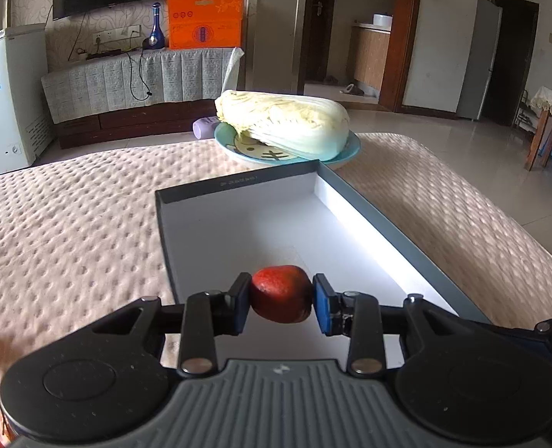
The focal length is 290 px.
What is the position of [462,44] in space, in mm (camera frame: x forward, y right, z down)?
(1997, 1853, -1773)

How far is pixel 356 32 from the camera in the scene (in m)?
2.78

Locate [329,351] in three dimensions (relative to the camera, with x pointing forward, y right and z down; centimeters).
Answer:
(18.1, 3.6, 8.7)

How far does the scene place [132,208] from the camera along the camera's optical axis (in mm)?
292

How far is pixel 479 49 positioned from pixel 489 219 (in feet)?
10.42

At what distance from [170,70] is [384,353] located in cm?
167.5

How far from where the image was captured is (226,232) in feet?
0.88

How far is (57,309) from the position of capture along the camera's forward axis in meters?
0.18

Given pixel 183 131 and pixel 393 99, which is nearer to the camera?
pixel 183 131

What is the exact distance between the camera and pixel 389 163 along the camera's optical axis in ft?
1.36

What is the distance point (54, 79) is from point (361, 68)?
9.931 ft

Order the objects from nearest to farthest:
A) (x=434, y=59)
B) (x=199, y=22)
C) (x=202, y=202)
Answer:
(x=202, y=202) → (x=199, y=22) → (x=434, y=59)

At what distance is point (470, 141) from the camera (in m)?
2.13

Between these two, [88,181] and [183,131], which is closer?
[88,181]

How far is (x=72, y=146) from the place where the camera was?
145.4cm

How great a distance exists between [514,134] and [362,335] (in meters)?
4.31

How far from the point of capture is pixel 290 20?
65.10 inches

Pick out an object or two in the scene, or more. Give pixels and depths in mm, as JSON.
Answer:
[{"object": "white floor", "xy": [245, 222], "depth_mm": 279}, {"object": "blue plate", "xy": [345, 156], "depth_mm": 365}, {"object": "red fruit", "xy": [281, 293], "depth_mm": 129}, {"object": "Chinese cabbage", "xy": [283, 122], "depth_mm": 354}]
